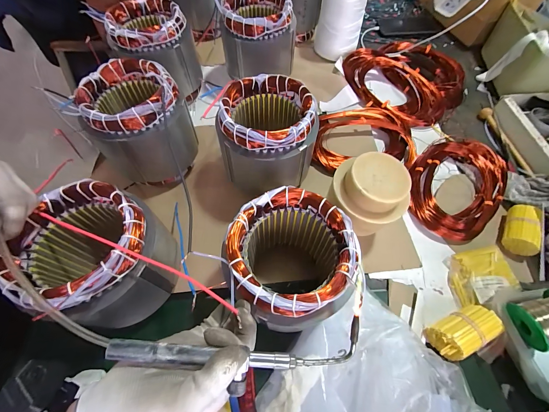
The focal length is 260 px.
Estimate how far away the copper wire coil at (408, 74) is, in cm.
61.2
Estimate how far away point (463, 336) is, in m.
0.328
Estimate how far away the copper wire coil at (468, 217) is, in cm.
47.6
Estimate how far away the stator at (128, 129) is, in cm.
43.6
